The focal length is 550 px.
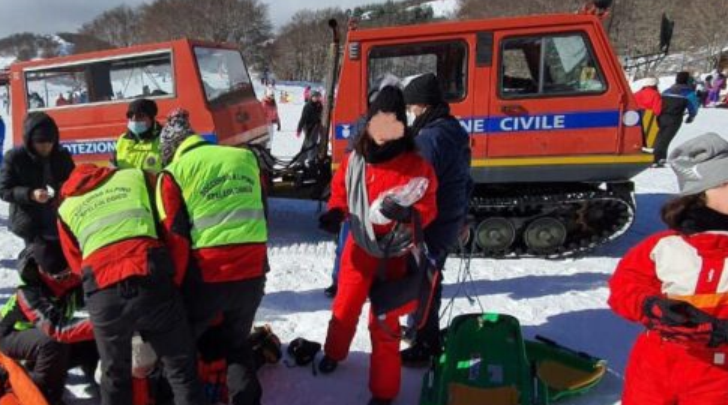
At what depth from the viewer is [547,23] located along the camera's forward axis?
525 cm

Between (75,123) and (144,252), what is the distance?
4.64 m

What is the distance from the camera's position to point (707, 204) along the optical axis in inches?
84.0

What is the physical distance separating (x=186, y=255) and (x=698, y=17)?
55.4m

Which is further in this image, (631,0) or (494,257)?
(631,0)

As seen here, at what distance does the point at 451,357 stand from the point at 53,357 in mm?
2163

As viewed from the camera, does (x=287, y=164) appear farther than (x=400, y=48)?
Yes

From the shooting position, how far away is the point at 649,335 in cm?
236

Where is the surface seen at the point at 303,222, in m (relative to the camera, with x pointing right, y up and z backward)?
(-0.79, -0.26, -7.00)

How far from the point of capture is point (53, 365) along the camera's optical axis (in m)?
2.67

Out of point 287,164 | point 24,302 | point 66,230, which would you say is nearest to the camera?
point 66,230

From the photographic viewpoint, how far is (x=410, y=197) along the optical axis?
2662 millimetres

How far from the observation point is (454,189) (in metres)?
3.21

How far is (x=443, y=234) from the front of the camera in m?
3.16

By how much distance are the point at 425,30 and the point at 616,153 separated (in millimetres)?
2027

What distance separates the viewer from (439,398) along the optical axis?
2979 mm

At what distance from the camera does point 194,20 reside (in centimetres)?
5315

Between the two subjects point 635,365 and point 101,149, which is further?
point 101,149

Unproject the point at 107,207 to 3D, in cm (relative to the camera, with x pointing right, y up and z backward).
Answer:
(-102, -2, -207)

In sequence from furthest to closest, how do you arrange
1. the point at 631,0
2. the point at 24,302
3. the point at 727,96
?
the point at 631,0, the point at 727,96, the point at 24,302

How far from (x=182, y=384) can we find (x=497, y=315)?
190cm

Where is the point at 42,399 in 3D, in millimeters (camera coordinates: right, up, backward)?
(-1516, -934, -2377)

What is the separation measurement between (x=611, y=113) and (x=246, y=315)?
4089mm
